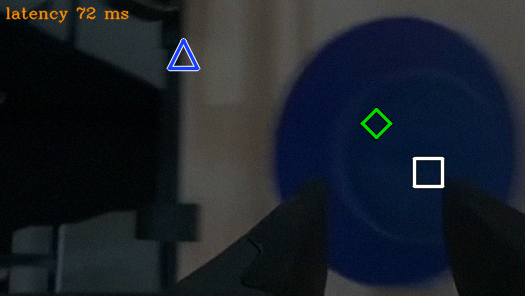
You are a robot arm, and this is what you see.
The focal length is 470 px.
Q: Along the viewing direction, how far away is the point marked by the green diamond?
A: 0.244 m
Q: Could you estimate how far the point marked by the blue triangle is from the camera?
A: 0.341 m
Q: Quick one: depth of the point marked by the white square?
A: 0.223 m
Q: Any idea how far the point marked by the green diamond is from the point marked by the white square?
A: 0.039 m
